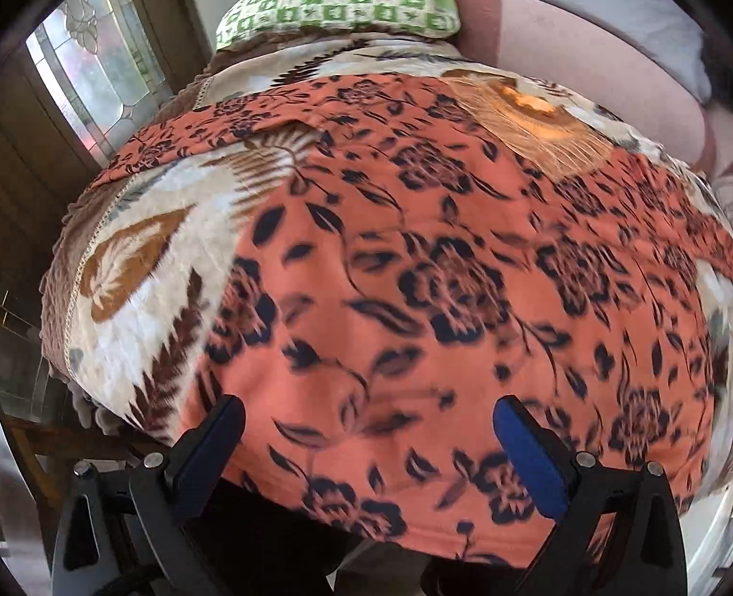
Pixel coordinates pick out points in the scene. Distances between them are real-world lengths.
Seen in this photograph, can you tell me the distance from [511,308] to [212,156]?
0.896 feet

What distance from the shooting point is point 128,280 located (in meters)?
0.166

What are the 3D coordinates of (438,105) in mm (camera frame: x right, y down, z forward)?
(72, -195, 243)

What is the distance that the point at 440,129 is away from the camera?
0.220 m

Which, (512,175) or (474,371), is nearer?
(474,371)

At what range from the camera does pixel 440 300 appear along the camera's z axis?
153 millimetres

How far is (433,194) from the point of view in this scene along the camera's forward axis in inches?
7.30

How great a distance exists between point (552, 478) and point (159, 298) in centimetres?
21.7

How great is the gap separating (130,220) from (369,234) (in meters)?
0.220

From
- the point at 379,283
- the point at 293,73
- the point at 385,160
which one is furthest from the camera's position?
the point at 293,73

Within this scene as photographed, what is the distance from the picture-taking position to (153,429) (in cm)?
12.8

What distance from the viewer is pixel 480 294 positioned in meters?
0.154

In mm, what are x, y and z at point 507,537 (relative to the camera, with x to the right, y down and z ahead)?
(73, 122, 99)

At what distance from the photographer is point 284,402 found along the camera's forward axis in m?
0.131

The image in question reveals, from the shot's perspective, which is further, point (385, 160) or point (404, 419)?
point (385, 160)

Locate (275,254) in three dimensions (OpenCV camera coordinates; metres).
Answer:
(-0.053, -0.025, 0.163)

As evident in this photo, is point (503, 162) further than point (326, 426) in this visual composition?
Yes

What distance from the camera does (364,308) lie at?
15.0 cm

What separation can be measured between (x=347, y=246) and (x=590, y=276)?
0.533 ft

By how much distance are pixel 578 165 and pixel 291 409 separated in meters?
0.318

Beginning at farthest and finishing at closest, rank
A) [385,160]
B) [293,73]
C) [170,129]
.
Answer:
[293,73]
[170,129]
[385,160]

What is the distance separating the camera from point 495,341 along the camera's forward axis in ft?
0.468

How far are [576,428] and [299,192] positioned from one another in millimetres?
223
